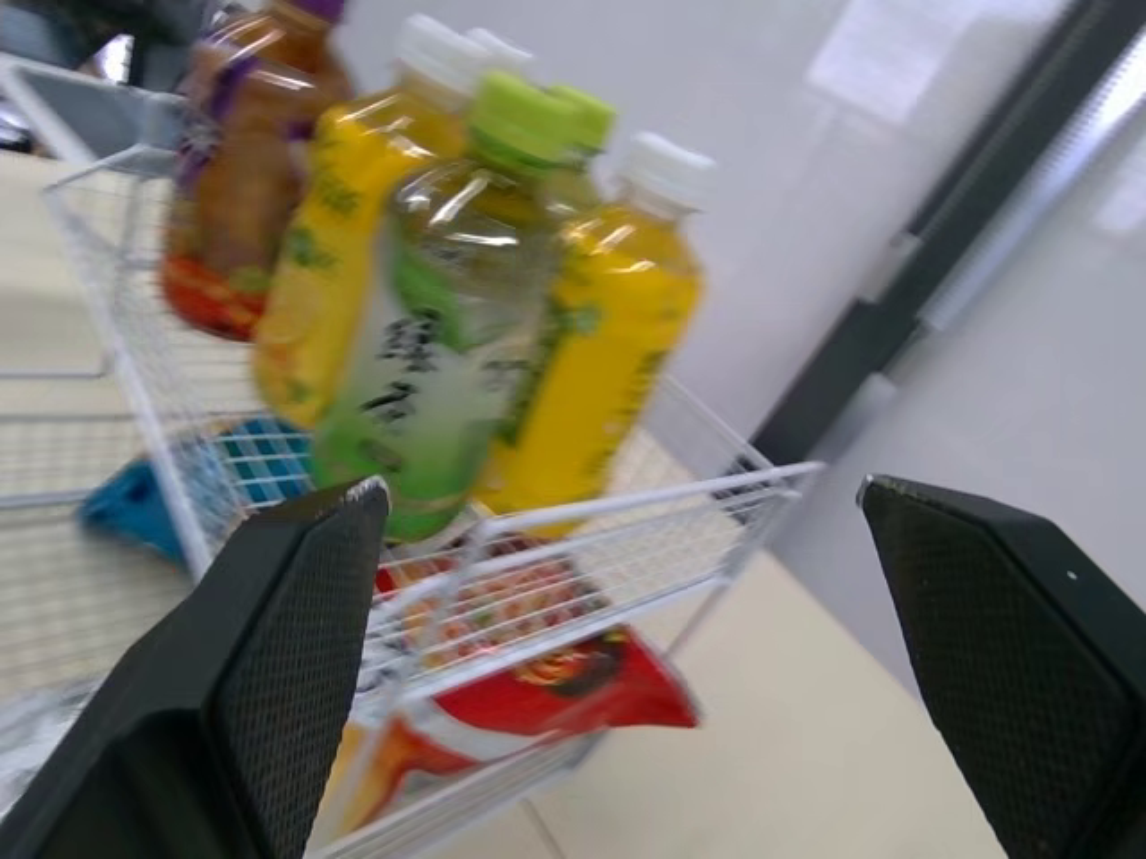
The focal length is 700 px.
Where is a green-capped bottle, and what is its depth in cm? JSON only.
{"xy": [468, 251], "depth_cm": 19.9}
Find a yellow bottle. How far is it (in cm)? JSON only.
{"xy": [627, 294], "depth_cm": 23.3}
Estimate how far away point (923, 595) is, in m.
0.09
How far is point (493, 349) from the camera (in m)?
0.22
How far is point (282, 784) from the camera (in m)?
0.07
